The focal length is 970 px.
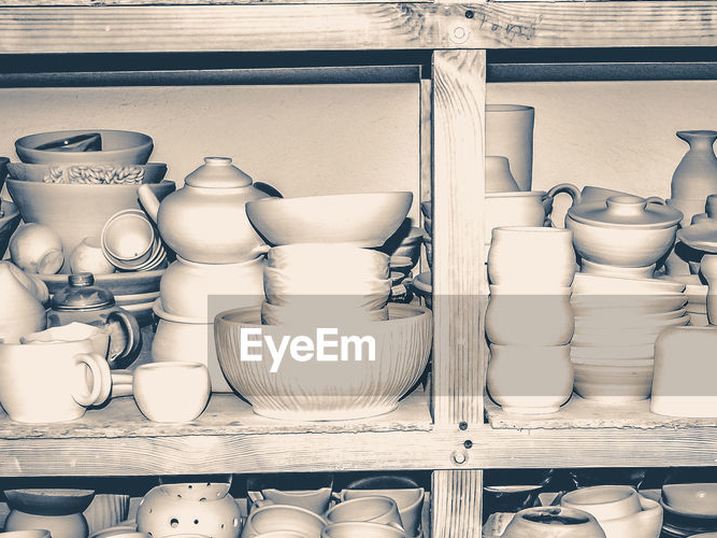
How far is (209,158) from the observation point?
60.1 inches

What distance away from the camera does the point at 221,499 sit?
1559 mm

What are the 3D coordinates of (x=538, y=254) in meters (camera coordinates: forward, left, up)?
(1.33, -0.25, 0.02)

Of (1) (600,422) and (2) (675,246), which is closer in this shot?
(1) (600,422)

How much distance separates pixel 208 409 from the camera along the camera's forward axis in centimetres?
145

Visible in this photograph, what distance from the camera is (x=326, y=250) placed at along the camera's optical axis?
136cm

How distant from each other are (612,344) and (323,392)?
0.43m

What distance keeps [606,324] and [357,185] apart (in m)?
0.63

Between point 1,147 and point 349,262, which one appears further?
point 1,147

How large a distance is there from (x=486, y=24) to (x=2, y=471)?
2.91 ft

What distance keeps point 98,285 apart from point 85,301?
0.19 ft

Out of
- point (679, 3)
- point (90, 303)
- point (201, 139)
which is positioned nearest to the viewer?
point (679, 3)

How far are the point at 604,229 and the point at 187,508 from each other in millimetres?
785

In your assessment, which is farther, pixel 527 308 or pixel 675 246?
pixel 675 246

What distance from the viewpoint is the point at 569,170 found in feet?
6.03

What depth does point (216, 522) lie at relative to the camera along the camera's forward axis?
1.54 metres

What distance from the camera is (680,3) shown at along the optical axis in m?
1.27

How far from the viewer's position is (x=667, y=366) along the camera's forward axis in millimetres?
1344

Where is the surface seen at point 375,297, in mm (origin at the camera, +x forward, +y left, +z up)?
(1368, -25, -41)

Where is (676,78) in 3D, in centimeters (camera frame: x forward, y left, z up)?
(181, -59, 36)

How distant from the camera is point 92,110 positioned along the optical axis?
6.10 ft

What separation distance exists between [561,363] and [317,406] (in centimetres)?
35

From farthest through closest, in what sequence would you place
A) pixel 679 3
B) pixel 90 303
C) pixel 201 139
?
pixel 201 139 → pixel 90 303 → pixel 679 3
